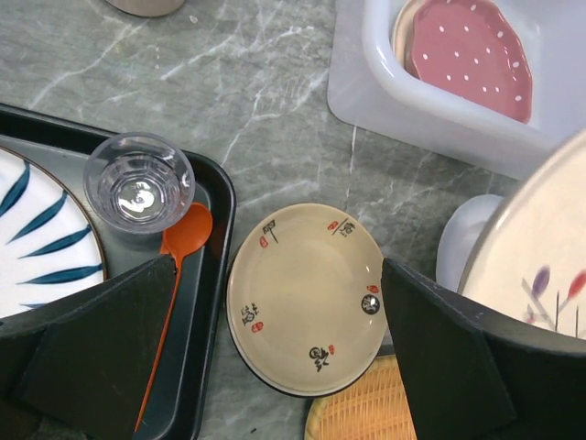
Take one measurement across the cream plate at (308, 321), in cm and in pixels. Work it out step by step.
Physical size ≈ 15.3 cm
Edge pixels: (300, 205), (311, 396)
Size in pixels = √((311 − 300)² + (396 − 205)²) = 191 px
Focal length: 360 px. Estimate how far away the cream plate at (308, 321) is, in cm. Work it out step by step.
Depth = focal length × physical size ÷ size in pixels = 360 × 15.3 ÷ 191 = 28.8 cm
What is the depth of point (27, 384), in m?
0.067
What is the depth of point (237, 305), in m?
0.271
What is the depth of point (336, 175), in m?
0.361
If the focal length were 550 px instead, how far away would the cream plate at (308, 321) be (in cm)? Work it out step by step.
Depth = focal length × physical size ÷ size in pixels = 550 × 15.3 ÷ 191 = 44.1 cm
